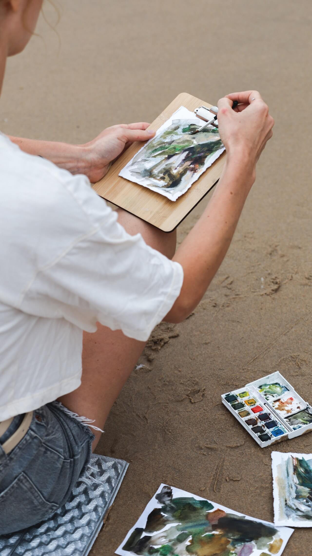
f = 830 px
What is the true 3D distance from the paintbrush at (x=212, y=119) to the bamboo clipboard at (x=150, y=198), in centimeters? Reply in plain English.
~22 cm
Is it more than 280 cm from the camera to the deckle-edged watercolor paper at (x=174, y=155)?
Nope.
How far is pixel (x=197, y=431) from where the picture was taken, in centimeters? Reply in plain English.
It's about 155 cm away.
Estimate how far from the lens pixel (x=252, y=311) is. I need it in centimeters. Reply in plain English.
Looks like 180 cm.
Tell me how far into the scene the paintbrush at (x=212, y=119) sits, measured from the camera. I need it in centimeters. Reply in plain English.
Estimated at 161 cm.
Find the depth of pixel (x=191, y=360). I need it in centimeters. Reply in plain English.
About 171 cm.
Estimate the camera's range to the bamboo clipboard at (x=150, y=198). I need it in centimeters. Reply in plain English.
Estimated at 152 cm.
